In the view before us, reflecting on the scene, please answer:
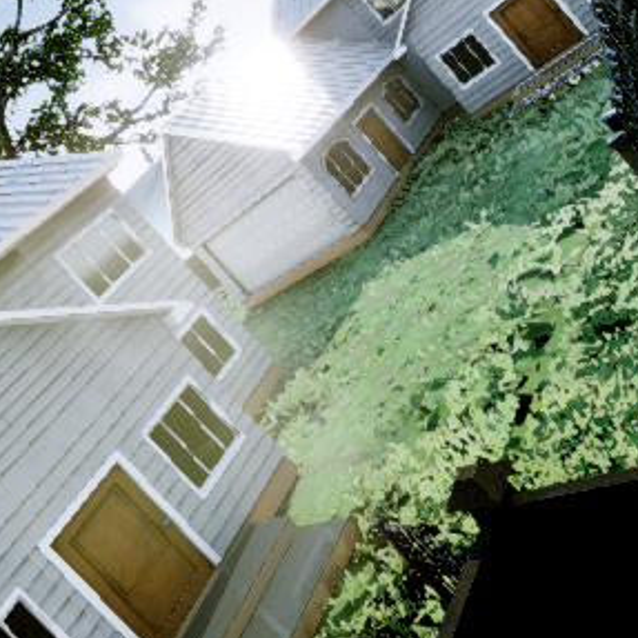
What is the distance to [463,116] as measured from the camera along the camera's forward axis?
2504 cm

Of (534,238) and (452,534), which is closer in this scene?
(452,534)

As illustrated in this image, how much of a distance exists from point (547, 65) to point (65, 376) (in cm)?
1720

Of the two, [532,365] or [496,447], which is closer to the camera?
[496,447]

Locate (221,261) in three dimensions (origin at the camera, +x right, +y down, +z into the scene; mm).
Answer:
(-3444, -2026, 24376)

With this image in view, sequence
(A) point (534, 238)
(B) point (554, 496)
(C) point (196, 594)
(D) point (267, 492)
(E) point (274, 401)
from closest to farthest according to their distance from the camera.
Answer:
(B) point (554, 496)
(C) point (196, 594)
(D) point (267, 492)
(A) point (534, 238)
(E) point (274, 401)

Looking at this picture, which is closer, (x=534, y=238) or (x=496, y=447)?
(x=496, y=447)

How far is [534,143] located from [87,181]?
10416 mm

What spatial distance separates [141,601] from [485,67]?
18.2m

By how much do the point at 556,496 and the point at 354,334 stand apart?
1159 centimetres

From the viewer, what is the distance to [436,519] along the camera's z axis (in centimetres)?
911

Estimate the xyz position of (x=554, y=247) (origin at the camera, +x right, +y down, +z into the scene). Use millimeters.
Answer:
(3681, -1213, 12534)

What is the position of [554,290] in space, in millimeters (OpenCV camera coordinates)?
(3354, -483, 11492)

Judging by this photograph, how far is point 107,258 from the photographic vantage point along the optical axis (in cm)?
1455

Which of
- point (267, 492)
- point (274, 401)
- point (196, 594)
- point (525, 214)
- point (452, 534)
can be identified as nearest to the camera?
point (452, 534)

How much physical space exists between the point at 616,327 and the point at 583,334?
0.75 meters

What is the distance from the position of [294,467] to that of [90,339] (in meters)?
4.06

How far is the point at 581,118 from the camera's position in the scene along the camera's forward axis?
55.5 ft

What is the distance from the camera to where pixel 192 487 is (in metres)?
10.6

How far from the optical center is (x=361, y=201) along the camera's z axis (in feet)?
70.6

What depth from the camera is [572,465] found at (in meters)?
8.41

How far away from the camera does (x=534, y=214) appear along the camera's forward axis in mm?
14371

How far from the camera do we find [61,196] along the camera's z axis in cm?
1350
